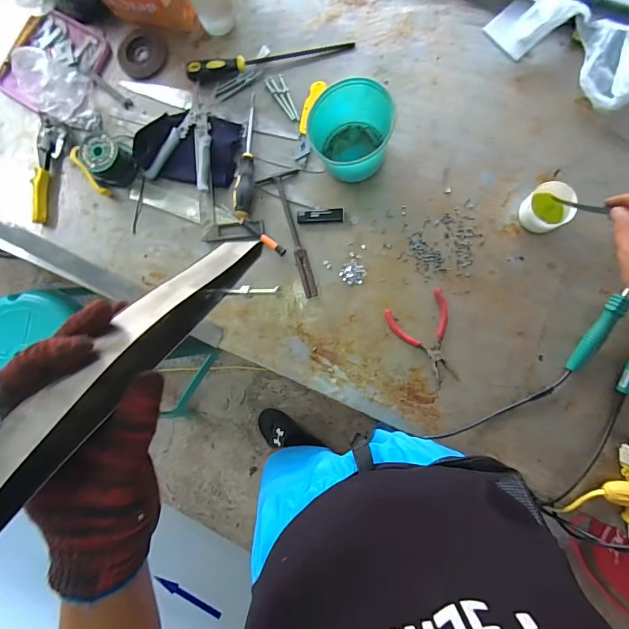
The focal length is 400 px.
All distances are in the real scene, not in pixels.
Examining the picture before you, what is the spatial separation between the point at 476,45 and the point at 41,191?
2.696ft

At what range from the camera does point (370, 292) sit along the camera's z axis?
2.232 ft

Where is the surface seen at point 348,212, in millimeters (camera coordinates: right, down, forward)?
(59, -174, 691)

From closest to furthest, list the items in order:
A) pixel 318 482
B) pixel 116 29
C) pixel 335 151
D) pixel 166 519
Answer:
pixel 318 482
pixel 335 151
pixel 116 29
pixel 166 519

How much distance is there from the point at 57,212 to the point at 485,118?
0.79 meters

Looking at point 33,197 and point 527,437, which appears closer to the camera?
point 527,437

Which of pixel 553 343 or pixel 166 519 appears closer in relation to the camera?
pixel 553 343

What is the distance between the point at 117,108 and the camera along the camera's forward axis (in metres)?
0.76

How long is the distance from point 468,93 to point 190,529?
1.55m

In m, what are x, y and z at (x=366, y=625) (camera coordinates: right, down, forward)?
(0.034, 0.207, 0.268)

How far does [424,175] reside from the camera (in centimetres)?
67.9

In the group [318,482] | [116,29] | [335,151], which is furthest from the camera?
[116,29]

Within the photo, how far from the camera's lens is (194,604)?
1.19m

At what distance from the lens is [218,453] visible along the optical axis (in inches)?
58.01

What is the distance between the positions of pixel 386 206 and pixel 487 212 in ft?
0.53

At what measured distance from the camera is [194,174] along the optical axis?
28.68 inches

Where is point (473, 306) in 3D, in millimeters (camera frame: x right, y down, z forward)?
(259, -14, 656)

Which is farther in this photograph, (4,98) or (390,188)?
(4,98)

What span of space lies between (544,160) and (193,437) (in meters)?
1.36

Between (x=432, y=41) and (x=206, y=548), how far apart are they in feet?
5.25

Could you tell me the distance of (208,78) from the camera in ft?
2.38

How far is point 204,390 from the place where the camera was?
1.48 metres

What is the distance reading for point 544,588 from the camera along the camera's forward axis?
0.851 ft
